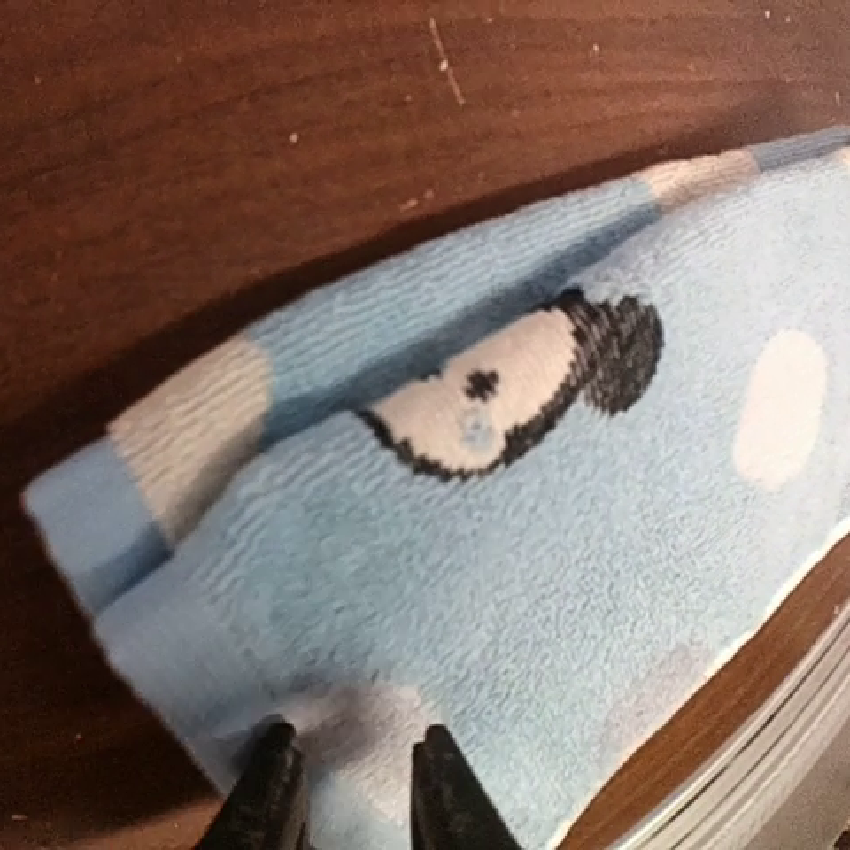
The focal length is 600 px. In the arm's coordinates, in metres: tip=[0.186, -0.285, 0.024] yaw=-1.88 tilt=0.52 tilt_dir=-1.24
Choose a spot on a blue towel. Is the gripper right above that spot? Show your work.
Blue towel: at (491, 491)
Going straight down, the gripper lands at: (348, 739)
Error right in the image: about 0.025 m
Error up in the image: about 0.044 m
Image right, in the arm's axes = (cos(yaw), sin(yaw)) = (cos(-1.88), sin(-1.88)) = (-0.304, -0.953)
Image up, in the arm's axes = (-sin(yaw), cos(yaw)) = (0.953, -0.304)
Move = error right * image right + error up * image up = 0.025 * (-0.304, -0.953) + 0.044 * (0.953, -0.304) = (0.034, -0.037) m
Target = tip + move = (0.186, -0.285) + (0.034, -0.037) = (0.220, -0.322) m
Distance to move = sqrt(0.034^2 + (-0.037)^2) = 0.050 m
Lined up (within 0.02 m)? 0.050 >= 0.02, so no
